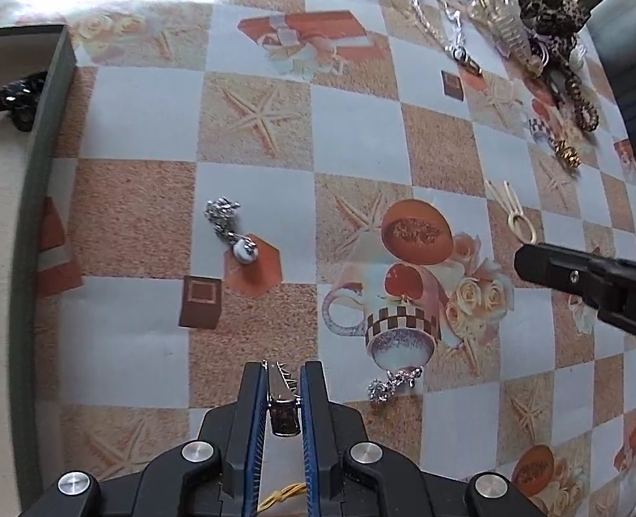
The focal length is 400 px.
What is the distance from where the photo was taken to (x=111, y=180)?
0.19 meters

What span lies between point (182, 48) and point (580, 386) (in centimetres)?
39.3

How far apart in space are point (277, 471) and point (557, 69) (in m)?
0.47

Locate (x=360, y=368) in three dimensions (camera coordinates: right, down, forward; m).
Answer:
(0.024, 0.059, 0.212)

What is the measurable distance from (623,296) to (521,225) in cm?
17.4

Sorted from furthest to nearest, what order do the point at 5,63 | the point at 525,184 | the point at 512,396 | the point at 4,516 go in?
1. the point at 525,184
2. the point at 512,396
3. the point at 5,63
4. the point at 4,516

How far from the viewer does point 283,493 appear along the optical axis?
0.17 meters

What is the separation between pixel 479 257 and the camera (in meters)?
0.26

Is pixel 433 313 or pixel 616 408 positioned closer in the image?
pixel 433 313

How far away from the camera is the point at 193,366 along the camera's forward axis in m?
0.18

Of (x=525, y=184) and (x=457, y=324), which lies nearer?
(x=457, y=324)

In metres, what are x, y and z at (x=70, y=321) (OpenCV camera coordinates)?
(-0.119, 0.030, 0.166)

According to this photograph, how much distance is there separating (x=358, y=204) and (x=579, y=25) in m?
0.39

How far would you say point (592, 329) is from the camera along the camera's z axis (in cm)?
29.4

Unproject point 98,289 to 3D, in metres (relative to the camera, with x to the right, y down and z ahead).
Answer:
(-0.106, 0.015, 0.174)

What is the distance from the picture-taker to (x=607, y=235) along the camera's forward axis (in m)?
0.33

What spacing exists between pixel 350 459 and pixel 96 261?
0.16m

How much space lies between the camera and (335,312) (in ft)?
0.70

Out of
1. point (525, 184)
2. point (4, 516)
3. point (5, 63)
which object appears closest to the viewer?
point (4, 516)

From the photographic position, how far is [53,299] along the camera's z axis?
0.541 ft

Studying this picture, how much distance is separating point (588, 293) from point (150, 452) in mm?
212

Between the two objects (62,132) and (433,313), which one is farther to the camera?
(433,313)

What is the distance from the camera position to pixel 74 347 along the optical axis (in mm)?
164
